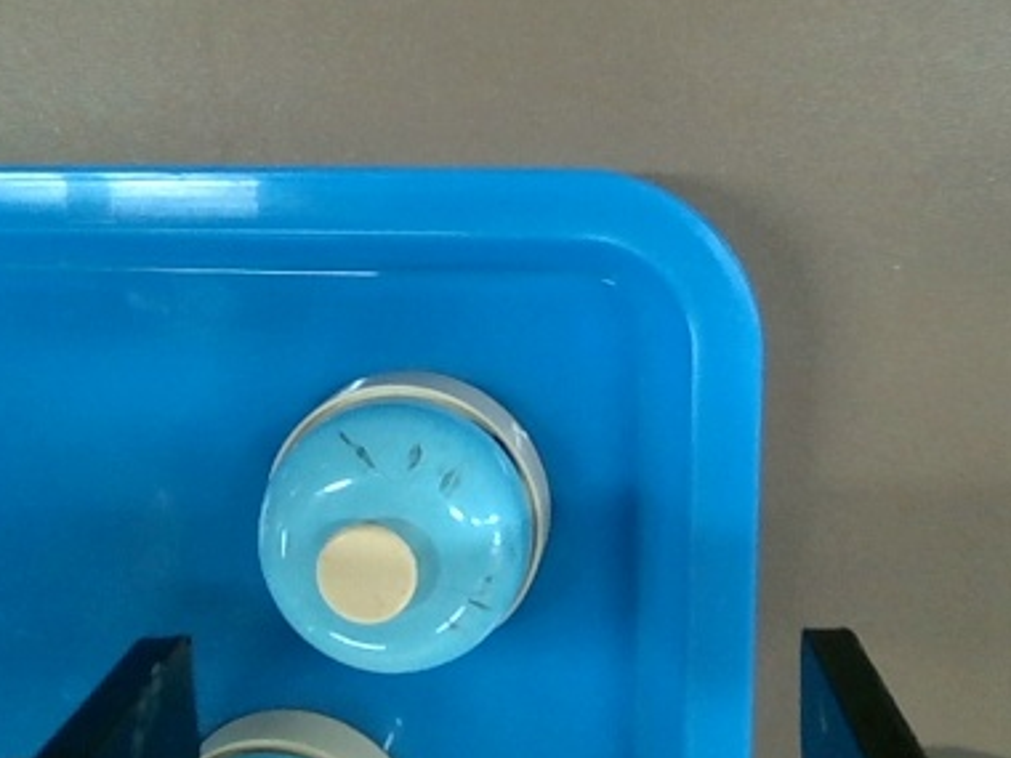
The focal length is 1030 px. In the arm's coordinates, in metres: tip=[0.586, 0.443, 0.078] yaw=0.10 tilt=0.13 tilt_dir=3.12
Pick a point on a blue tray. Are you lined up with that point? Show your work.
Blue tray: pixel (6, 392)
Going straight down, the gripper lands at: (549, 520)
Gap right in the image ≈ -0.135 m
Gap up in the image ≈ 0.024 m
Image right, in the arm's axes = (cos(yaw), sin(yaw)) = (cos(0.10), sin(0.10)) = (0.995, 0.100)
Image up, in the arm's axes = (-sin(yaw), cos(yaw)) = (-0.100, 0.995)
Move = gap right × image right + gap up × image up = -0.135 × (0.995, 0.100) + 0.024 × (-0.100, 0.995) = (-0.137, 0.010) m
New position = tip + move = (0.586, 0.443) + (-0.137, 0.010) = (0.449, 0.453) m
Length of the move = √((-0.137)² + 0.010²) = 0.137 m
Lined up (within 0.02 m)? 0.137 ≥ 0.02, so no
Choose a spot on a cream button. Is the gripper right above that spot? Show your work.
Cream button: pixel (365, 565)
Going straight down, the gripper lands at: (549, 520)
Gap right in the image ≈ -0.032 m
Gap up in the image ≈ 0.001 m
Image right, in the arm's axes = (cos(yaw), sin(yaw)) = (cos(0.10), sin(0.10)) = (0.995, 0.100)
Image up, in the arm's axes = (-sin(yaw), cos(yaw)) = (-0.100, 0.995)
Move = gap right × image right + gap up × image up = -0.032 × (0.995, 0.100) + 0.001 × (-0.100, 0.995) = (-0.032, -0.002) m
New position = tip + move = (0.586, 0.443) + (-0.032, -0.002) = (0.554, 0.441) m
Length of the move = √((-0.032)² + (-0.002)²) = 0.032 m
Lined up (within 0.02 m)? 0.032 ≥ 0.02, so no
